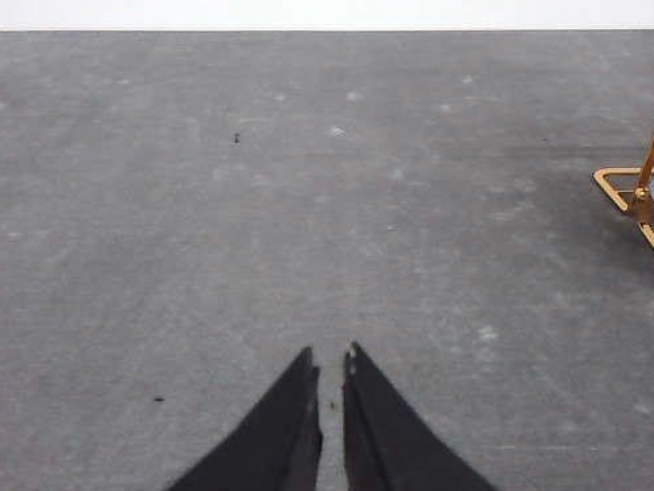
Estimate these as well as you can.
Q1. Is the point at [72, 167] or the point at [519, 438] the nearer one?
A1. The point at [519, 438]

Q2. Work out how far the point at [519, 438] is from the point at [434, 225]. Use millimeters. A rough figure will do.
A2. 151 millimeters

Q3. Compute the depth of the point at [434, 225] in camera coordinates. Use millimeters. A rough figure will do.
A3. 363 millimeters

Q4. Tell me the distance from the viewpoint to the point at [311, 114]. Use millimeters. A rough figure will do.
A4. 497 millimeters

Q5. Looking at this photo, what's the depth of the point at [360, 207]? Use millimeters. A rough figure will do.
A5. 380 millimeters

